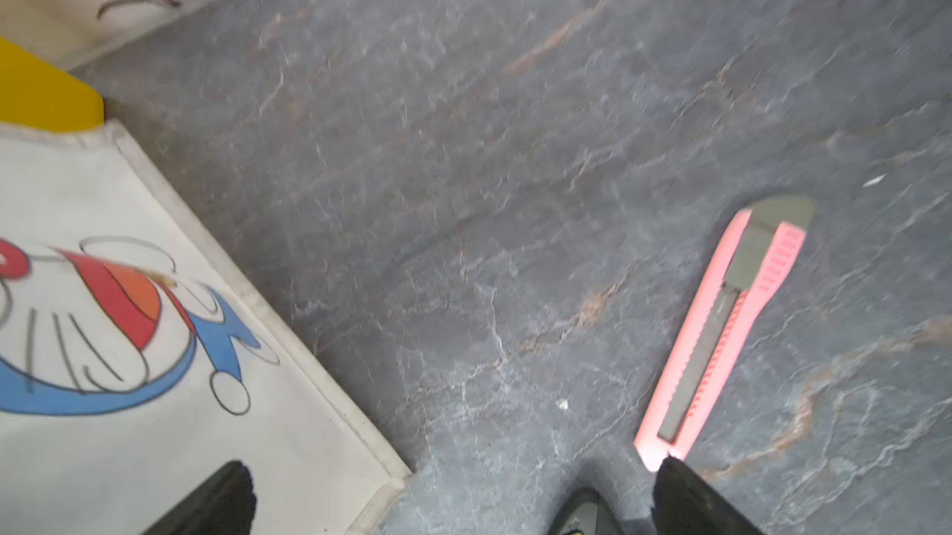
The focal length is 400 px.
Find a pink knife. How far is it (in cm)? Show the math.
Location: (765, 235)
Edges: (648, 468), (785, 195)
Apparent size = sqrt((785 - 648)**2 + (468 - 195)**2) = 305 px
Real size ~ 16.1 cm
Depth = focal length * real size / apparent size = 400 * 16.1 / 305 = 21.1 cm
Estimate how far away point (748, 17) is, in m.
0.252
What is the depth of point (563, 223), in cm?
26.3
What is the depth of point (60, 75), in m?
0.387
